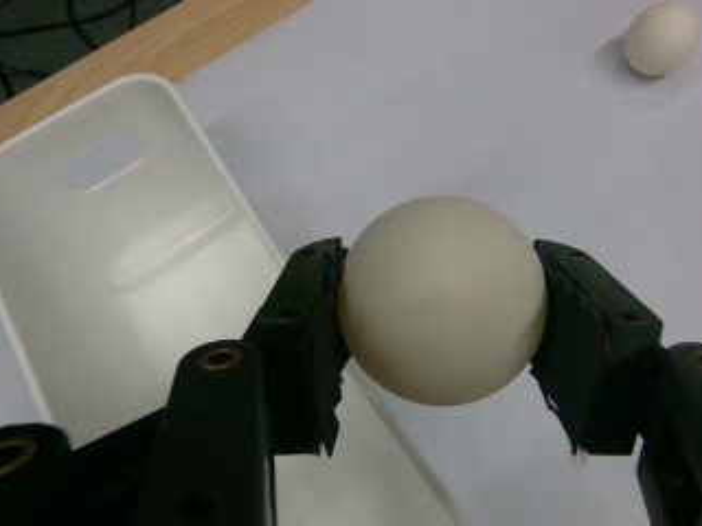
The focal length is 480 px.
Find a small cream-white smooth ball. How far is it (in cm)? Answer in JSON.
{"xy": [661, 36], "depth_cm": 26.6}
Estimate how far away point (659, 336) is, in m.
0.072
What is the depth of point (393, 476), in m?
0.225
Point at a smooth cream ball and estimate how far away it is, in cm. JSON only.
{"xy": [442, 296], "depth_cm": 8.1}
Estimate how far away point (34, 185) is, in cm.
21.7
